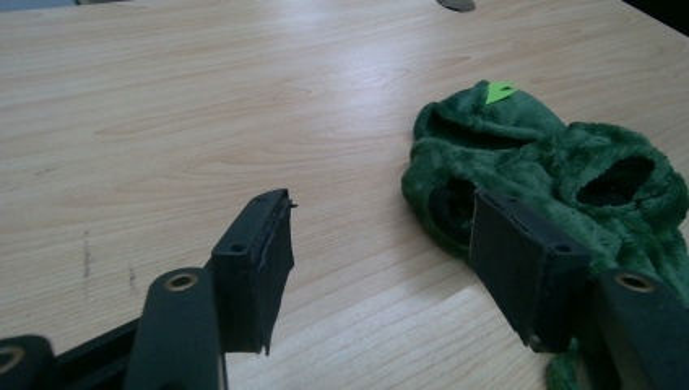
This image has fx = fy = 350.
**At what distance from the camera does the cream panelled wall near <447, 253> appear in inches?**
I can't answer that: there isn't a cream panelled wall in the photo.

